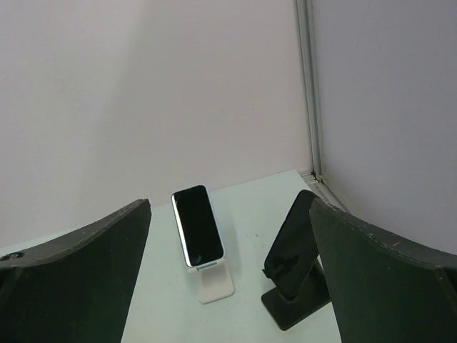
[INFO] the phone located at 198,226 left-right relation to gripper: left
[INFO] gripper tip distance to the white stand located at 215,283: 0.423 metres
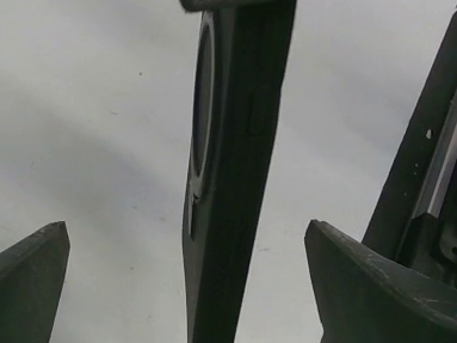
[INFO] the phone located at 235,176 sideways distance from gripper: right: 0.012 metres
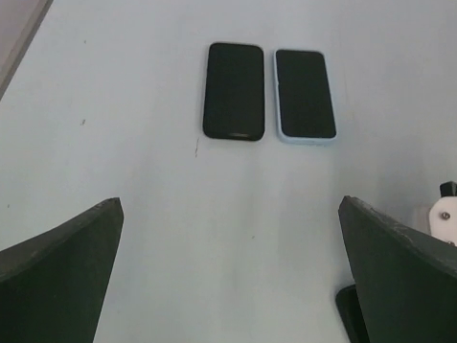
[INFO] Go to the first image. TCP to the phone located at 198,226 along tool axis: 0.163 metres
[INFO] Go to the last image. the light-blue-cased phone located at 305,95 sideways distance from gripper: right: 0.095 metres
